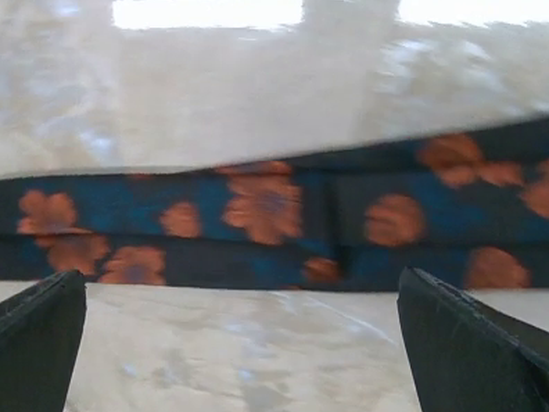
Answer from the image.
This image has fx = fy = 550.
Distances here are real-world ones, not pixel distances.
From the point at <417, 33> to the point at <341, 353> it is 149 mm.
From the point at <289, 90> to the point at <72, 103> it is 122 mm.
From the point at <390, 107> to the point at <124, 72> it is 133 mm.
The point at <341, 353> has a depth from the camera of 267 mm.
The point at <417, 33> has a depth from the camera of 224 mm.
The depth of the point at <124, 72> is 273 mm.
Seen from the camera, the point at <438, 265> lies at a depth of 228 mm.
